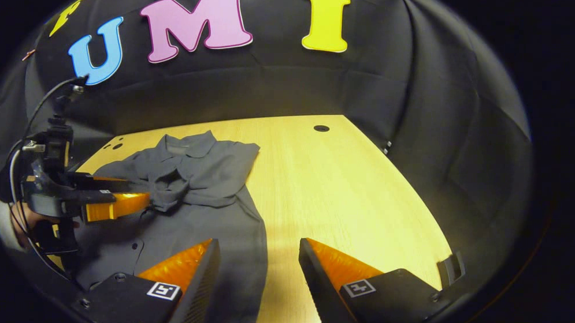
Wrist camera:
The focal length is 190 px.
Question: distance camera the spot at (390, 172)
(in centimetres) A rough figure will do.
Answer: 42

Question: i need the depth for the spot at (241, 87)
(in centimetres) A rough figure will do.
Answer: 60

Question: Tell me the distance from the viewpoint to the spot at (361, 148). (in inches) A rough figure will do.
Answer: 21

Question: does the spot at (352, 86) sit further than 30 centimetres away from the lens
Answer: yes

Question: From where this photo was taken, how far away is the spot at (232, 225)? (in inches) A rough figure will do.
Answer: 11

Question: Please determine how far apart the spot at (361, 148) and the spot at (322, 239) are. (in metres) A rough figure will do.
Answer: 0.36

